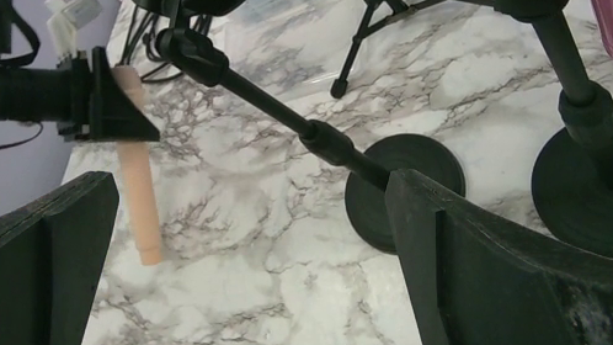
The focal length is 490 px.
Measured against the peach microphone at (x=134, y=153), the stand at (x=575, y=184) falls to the right in the image.
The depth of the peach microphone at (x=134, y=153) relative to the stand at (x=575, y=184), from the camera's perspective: farther.
